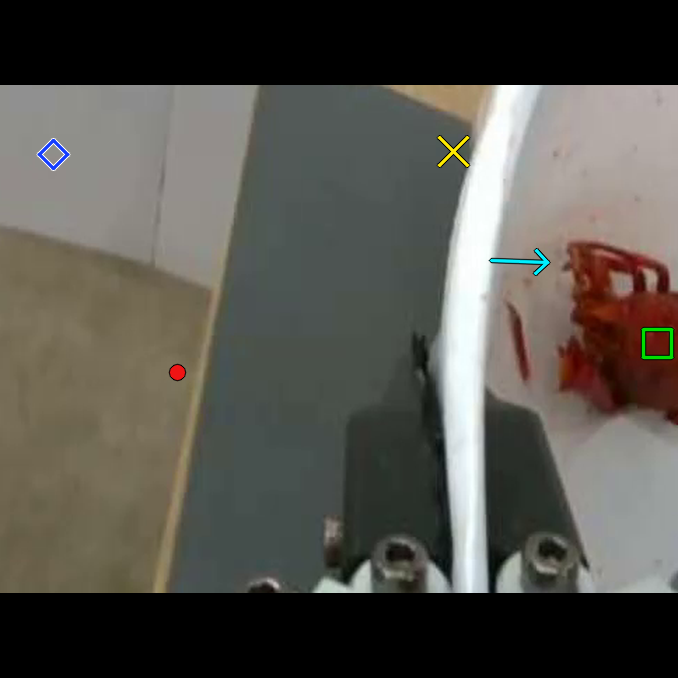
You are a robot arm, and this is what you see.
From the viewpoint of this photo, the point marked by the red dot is 1393 mm away.
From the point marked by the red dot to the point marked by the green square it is 1277 mm.
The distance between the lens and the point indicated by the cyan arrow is 191 mm.
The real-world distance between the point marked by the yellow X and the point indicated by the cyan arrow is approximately 427 mm.
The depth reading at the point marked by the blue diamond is 1408 mm.
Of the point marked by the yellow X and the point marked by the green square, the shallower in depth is the point marked by the green square.
